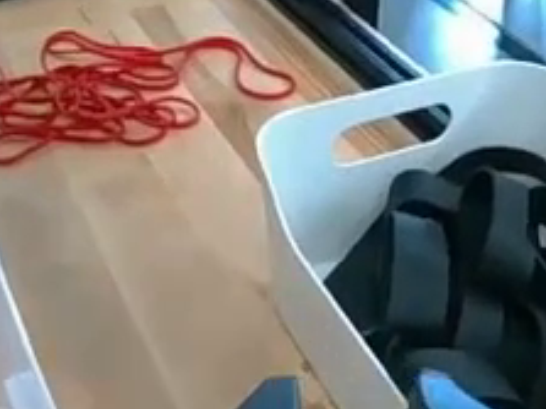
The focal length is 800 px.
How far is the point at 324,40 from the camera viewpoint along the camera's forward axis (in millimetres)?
515

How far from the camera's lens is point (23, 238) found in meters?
0.370

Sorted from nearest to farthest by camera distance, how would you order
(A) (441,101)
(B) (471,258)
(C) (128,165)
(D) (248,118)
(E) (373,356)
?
(E) (373,356) < (B) (471,258) < (A) (441,101) < (C) (128,165) < (D) (248,118)

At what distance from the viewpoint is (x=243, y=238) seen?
373 mm

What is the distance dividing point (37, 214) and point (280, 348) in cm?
14.2

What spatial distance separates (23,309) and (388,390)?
172 millimetres

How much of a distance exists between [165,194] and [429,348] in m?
0.181

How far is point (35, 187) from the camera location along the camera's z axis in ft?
1.315

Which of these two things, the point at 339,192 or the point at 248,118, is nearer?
the point at 339,192

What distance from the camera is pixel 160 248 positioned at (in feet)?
1.200

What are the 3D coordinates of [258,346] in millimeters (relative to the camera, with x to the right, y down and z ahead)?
(-6, 58, 321)

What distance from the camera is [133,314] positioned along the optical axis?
1.093 ft

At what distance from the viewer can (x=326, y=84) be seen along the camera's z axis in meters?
0.483

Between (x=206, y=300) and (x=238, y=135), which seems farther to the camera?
(x=238, y=135)

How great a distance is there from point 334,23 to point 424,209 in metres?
0.241

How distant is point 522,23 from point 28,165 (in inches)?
90.18

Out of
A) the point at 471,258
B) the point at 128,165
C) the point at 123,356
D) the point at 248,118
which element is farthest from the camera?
the point at 248,118

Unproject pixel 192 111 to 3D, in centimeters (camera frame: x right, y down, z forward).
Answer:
(-4.5, -5.2, 45.8)

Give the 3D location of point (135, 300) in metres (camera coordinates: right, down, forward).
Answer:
(-0.058, 0.041, 0.340)

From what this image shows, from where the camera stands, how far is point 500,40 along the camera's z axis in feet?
7.767

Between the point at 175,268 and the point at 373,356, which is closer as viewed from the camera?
the point at 373,356

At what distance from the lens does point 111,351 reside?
0.317 metres
